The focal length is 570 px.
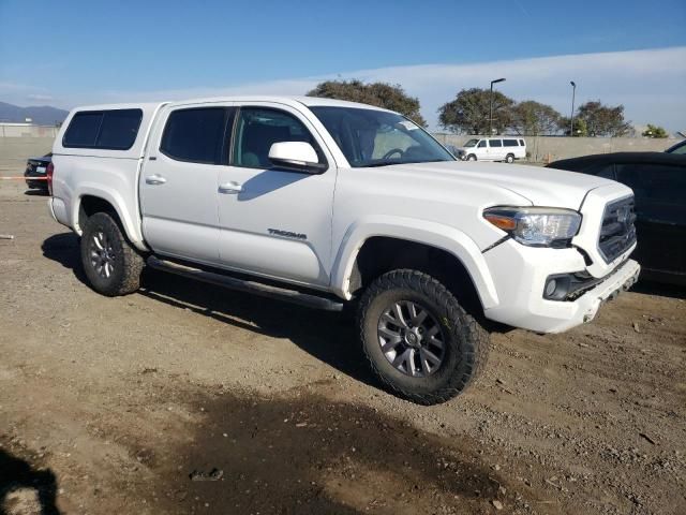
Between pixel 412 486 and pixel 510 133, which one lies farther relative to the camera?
pixel 510 133

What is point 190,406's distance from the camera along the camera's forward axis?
3.76 m

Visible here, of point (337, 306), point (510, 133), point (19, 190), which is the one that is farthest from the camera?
point (510, 133)

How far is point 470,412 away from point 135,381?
7.69ft

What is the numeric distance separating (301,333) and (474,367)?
198 centimetres

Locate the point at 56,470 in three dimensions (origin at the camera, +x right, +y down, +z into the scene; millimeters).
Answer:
(-1493, 1108, 2990)

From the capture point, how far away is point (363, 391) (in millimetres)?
4012

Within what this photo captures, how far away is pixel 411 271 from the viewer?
3729 millimetres

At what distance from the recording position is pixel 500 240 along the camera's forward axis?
10.8ft

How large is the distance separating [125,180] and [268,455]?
3377 millimetres

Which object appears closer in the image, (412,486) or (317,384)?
(412,486)

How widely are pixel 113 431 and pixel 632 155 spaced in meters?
5.78

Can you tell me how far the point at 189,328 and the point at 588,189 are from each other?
11.5 feet

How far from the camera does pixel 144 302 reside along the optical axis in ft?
19.6

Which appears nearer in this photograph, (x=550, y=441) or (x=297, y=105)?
(x=550, y=441)

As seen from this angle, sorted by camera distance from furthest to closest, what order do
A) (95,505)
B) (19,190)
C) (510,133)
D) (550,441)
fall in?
(510,133), (19,190), (550,441), (95,505)

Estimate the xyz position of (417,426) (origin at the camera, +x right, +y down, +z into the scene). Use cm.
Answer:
(46, 104, 353)

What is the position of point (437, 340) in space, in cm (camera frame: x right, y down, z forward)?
(61, 53, 368)

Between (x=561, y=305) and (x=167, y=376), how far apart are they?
276 centimetres

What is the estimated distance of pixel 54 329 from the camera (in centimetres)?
511

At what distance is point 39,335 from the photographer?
496 cm

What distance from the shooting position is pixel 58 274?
23.0 feet

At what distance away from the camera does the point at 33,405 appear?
3.70 metres
